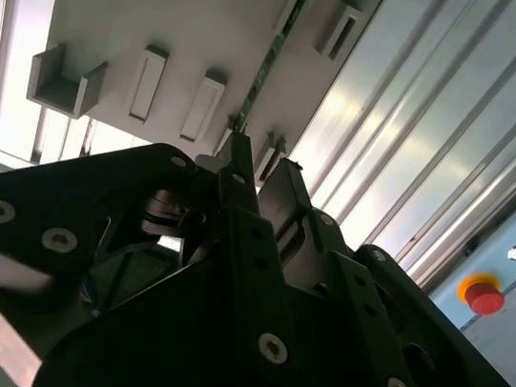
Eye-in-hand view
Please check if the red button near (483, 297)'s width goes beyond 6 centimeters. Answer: no
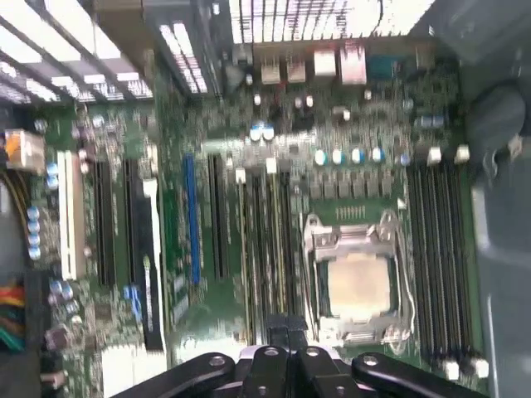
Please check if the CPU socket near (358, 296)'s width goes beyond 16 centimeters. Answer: no
